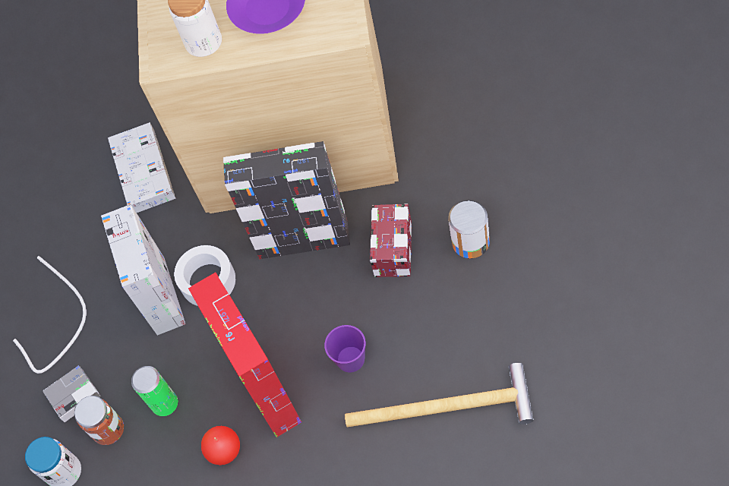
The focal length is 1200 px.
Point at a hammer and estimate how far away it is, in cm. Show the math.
Pixel: (455, 403)
Opposite edges: (347, 426), (527, 392)
Apparent size = √((527 − 347)² + (426 − 392)²) = 183 px
Physical size ≈ 33.7 cm
Distance = focal length × physical size ÷ apparent size = 1200 × 33.7 ÷ 183 = 221.0 cm
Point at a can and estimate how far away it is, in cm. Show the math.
Pixel: (154, 390)
Opposite edges: (144, 400), (165, 382)
Apparent size = √((165 − 144)² + (400 − 382)²) = 28 px
Physical size ≈ 5.0 cm
Distance = focal length × physical size ÷ apparent size = 1200 × 5.0 ÷ 28 = 214.3 cm
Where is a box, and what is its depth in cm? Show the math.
Pixel: (391, 241)
Opposite edges: (390, 204), (390, 276)
Apparent size = 276 − 204 = 72 px
Physical size ≈ 13.9 cm
Distance = focal length × physical size ÷ apparent size = 1200 × 13.9 ÷ 72 = 231.7 cm
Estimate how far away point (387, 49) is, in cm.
262.0
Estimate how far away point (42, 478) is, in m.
2.186
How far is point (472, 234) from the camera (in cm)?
226.9
